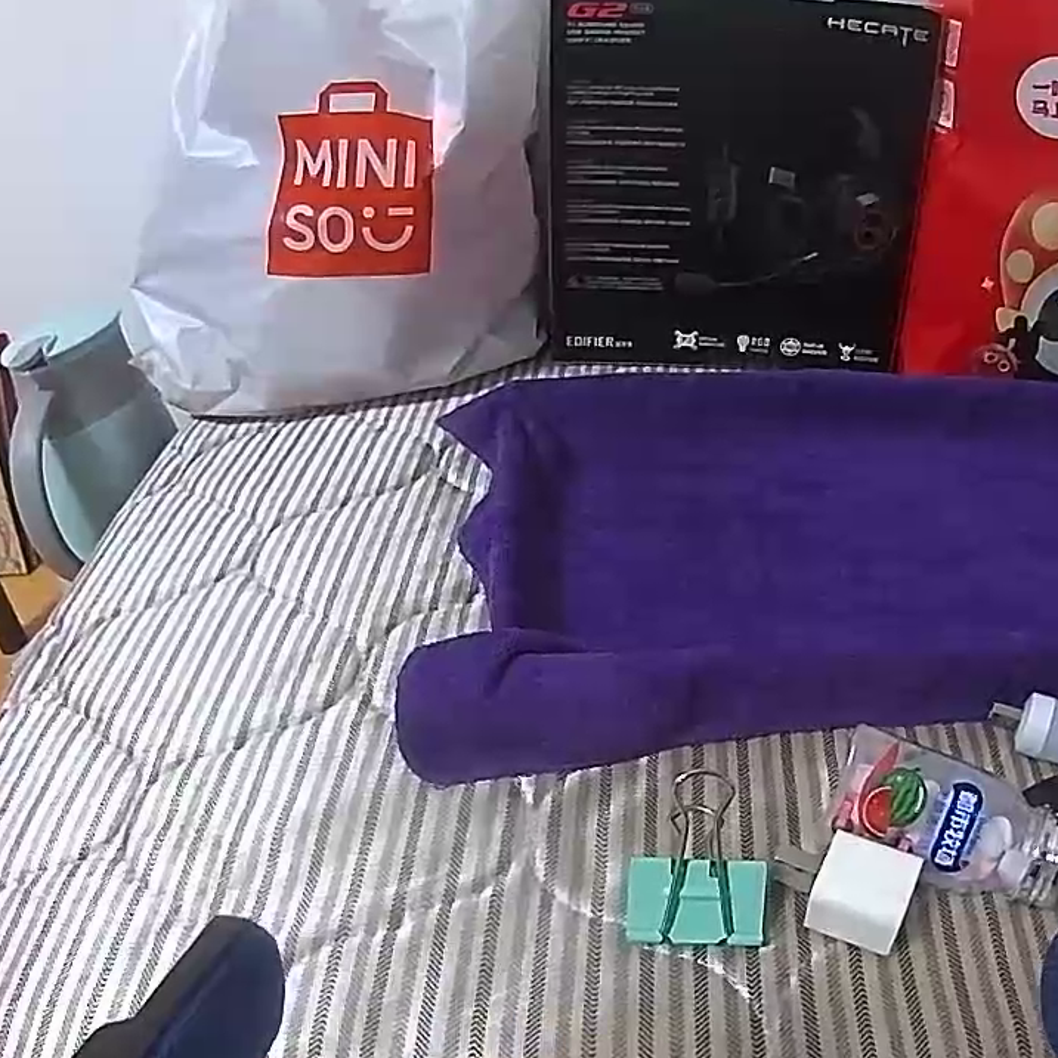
Q: How wide does the white charger cube at pixel x=863, y=890 measure? Give it in metres. Roughly is fine. Reply in plain English.
A: In reality, the white charger cube at pixel x=863, y=890 is 0.03 meters wide.
Q: Would you say the purple towel at pixel x=698, y=556 or the green binder clip at pixel x=698, y=896 is farther from the camera? Reply in plain English.
A: Between the purple towel at pixel x=698, y=556 and the green binder clip at pixel x=698, y=896, the object deeper in the scene is the purple towel.
Q: Tell me the distance from the viewpoint to the white charger cube at pixel x=863, y=890. Give it in metres. Roughly is fine. Reply in plain English.
A: The range from the camera to the white charger cube at pixel x=863, y=890 is 0.25 meters.
Q: Can you measure the green binder clip at pixel x=698, y=896 to the purple towel at pixel x=698, y=556? Give it in metres. Roughly is fine. Reply in plain English.
A: The 3D distance between the green binder clip at pixel x=698, y=896 and the purple towel at pixel x=698, y=556 comes to 0.17 meters.
